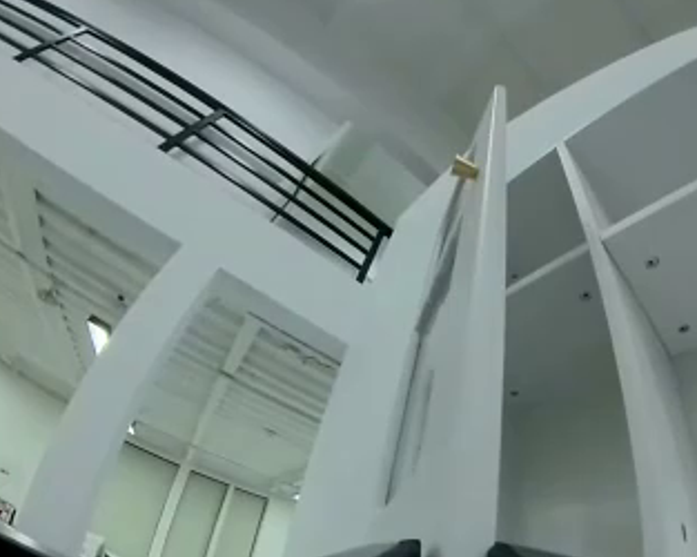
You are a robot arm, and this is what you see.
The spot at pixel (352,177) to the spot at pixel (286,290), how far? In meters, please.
About 2.65 meters.
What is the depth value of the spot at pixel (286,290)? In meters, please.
1.89 meters from the camera.
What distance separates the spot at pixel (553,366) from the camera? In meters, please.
It's about 0.42 meters away.
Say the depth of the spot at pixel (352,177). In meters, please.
I'd say 4.19 meters.
